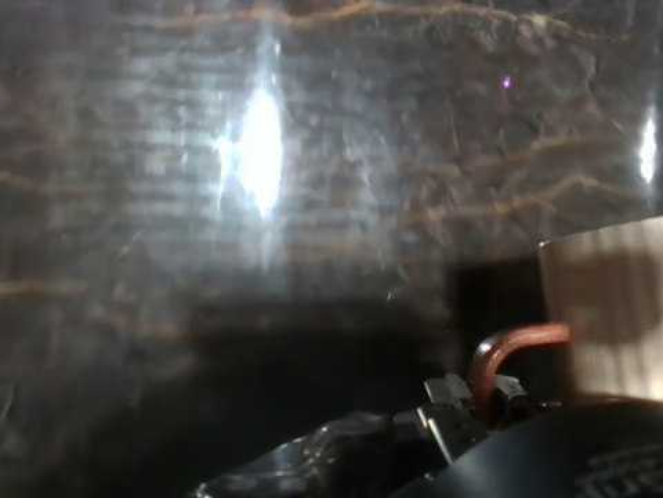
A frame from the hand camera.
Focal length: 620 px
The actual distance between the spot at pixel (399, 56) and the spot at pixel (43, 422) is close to 21.7 cm.
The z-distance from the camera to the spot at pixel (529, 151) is 28.7 cm.
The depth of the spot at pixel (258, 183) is 27.1 cm.
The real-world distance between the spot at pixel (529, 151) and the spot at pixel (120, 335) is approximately 19.9 cm.
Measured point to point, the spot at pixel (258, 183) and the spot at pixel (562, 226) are 14.3 cm apart.
